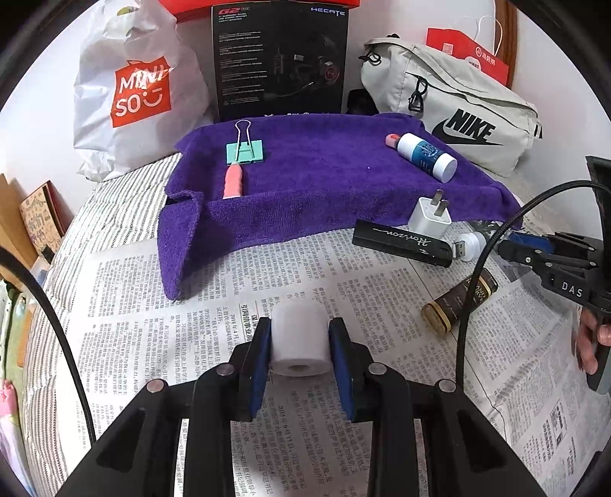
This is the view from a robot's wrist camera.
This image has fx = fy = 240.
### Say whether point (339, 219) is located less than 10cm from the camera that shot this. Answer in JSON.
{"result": false}

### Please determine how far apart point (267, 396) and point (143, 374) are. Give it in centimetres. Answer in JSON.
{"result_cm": 7.5}

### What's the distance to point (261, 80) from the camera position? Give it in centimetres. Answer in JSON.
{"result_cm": 27.3}

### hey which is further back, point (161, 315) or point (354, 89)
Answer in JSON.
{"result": "point (354, 89)"}

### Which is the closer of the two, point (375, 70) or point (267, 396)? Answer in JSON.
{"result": "point (267, 396)"}

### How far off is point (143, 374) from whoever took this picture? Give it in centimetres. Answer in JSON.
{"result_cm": 10.2}

